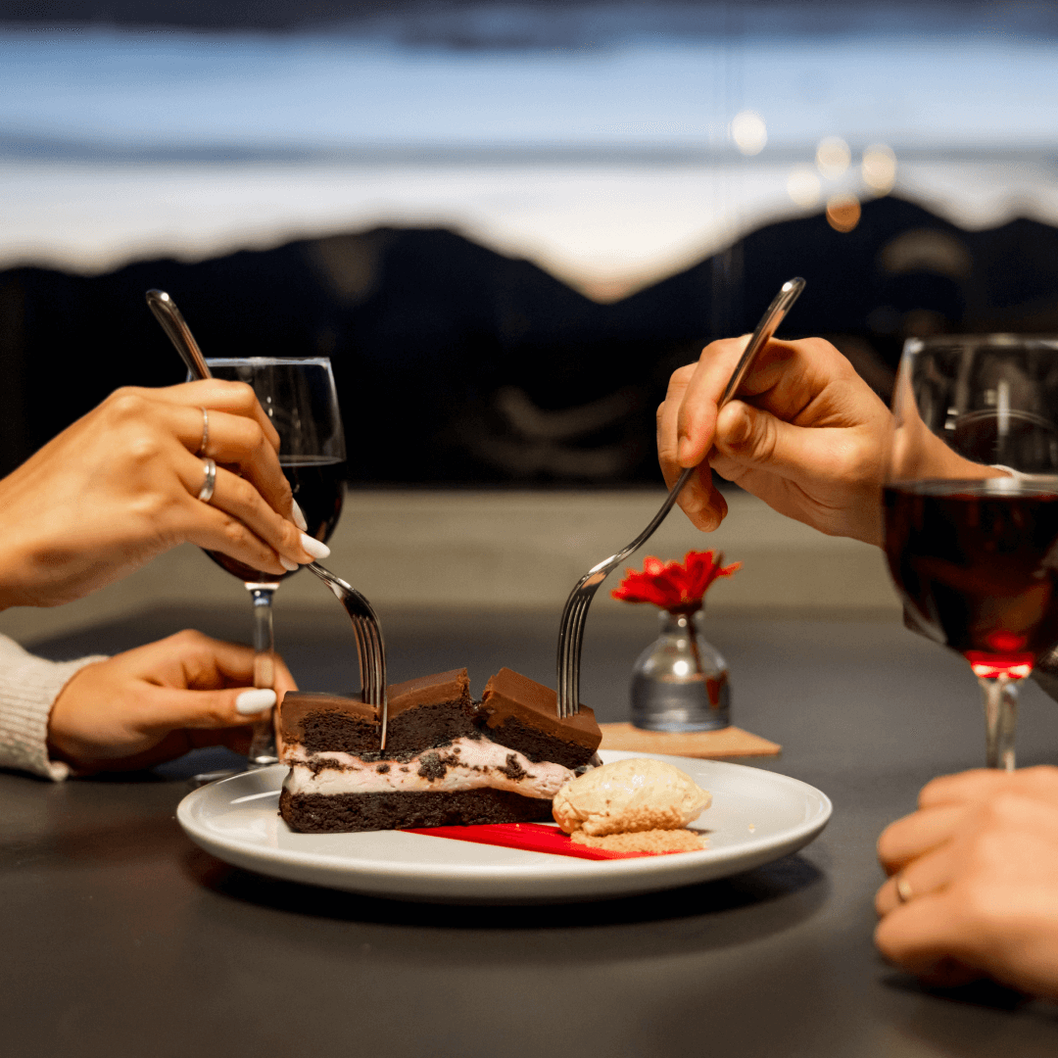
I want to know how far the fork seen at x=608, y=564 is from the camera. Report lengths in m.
I'd estimate 0.775 metres.
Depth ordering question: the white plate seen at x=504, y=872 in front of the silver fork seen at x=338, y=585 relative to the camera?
yes
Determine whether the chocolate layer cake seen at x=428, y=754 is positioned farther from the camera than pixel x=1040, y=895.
yes
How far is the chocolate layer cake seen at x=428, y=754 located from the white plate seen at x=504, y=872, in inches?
About 5.4 inches, straight-line.
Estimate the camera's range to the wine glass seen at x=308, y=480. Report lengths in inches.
Approximately 32.9 inches.
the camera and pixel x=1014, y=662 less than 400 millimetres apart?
no
